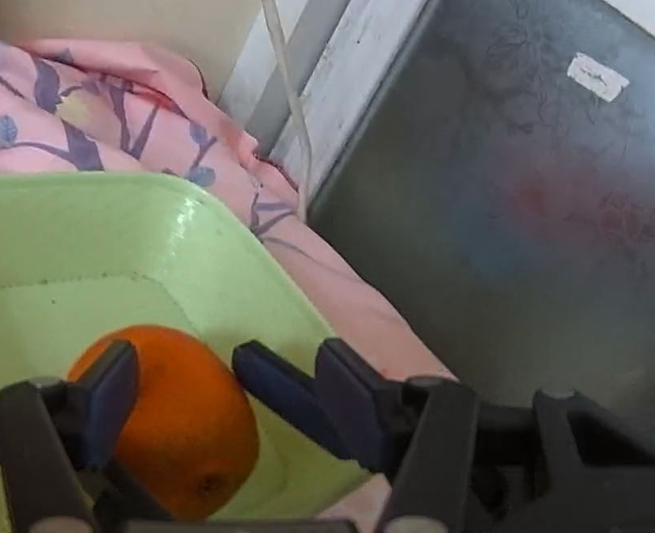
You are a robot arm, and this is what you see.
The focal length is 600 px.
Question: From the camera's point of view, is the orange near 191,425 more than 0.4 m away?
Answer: No.

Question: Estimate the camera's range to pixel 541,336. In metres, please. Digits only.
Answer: 0.419

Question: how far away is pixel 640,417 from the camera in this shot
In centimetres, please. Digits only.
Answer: 37.8

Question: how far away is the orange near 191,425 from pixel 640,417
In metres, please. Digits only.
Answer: 0.345

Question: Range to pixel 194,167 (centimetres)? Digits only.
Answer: 40.3

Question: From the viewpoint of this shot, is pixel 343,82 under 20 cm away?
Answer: No.

